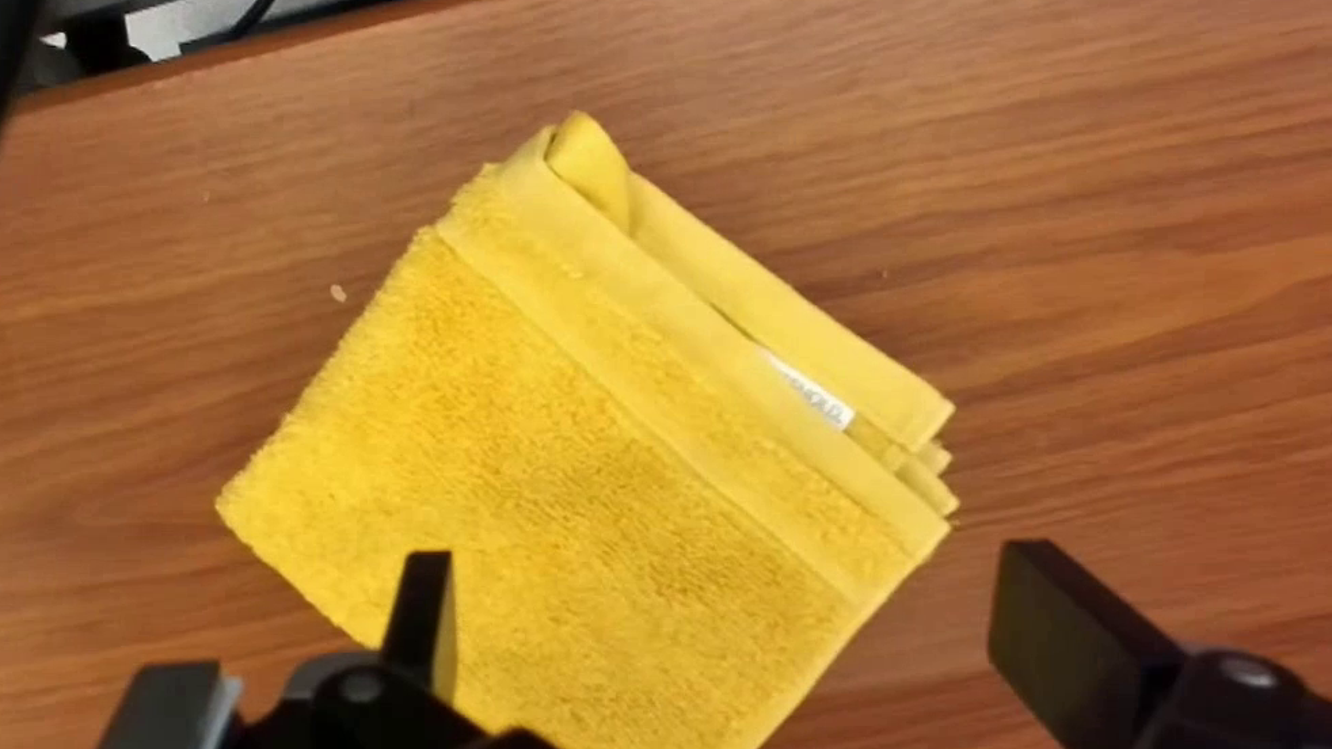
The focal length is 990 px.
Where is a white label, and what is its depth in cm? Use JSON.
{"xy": [822, 402], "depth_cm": 28.3}
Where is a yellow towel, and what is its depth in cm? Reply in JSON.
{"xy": [588, 391], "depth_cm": 29.0}
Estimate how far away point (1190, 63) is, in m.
0.292
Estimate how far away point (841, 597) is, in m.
0.293
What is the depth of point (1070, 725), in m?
0.139
